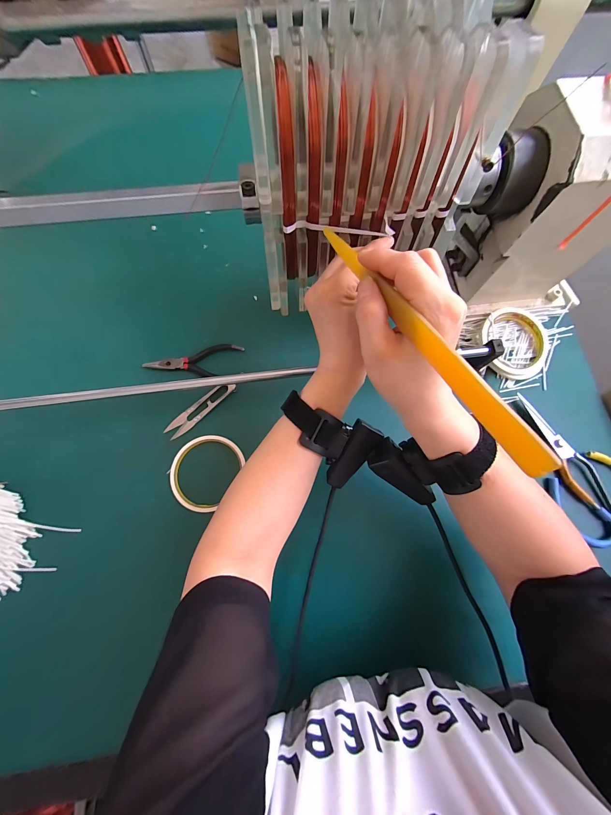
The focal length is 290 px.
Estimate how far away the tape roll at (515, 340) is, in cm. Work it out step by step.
Edges: (515, 308), (515, 382)
Actual span across the view ~ 9.8 cm
Span in the image = 382 - 308 = 74 px
Depth = focal length * actual span / span in the image = 290 * 9.8 / 74 = 38.4 cm
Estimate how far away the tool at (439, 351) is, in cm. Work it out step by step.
Edges: (323, 233), (553, 472)
Actual span across the view ~ 19.9 cm
Span in the image = sqrt((553 - 323)**2 + (472 - 233)**2) = 332 px
Depth = focal length * actual span / span in the image = 290 * 19.9 / 332 = 17.4 cm
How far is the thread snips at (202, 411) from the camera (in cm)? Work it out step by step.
Edges: (171, 438), (235, 385)
Actual span across the view ~ 10.5 cm
Span in the image = sqrt((235 - 171)**2 + (438 - 385)**2) = 83 px
Depth = focal length * actual span / span in the image = 290 * 10.5 / 83 = 36.7 cm
